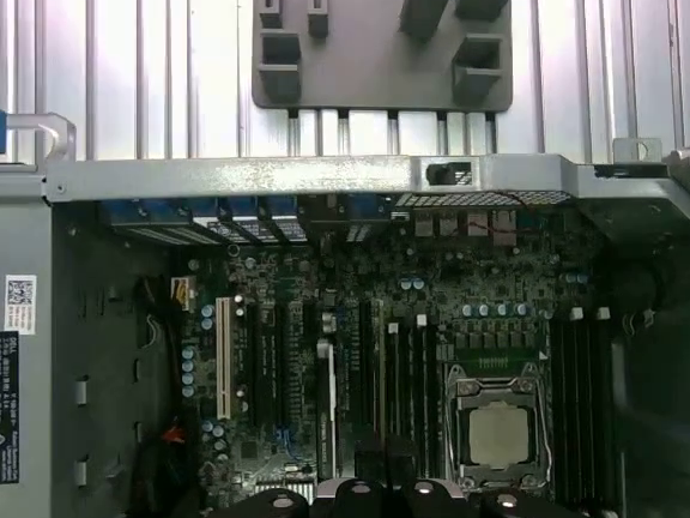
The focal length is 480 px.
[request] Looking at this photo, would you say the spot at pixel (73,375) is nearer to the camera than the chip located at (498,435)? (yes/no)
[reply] Yes
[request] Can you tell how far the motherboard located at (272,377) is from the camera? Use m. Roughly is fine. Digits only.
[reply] 0.35
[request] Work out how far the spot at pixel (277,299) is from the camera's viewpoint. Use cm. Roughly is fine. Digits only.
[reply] 35
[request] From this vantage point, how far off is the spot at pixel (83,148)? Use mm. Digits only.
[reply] 375
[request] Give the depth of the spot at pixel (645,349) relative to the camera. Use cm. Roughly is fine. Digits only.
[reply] 32
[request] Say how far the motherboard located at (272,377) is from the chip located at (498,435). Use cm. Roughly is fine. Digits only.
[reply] 17
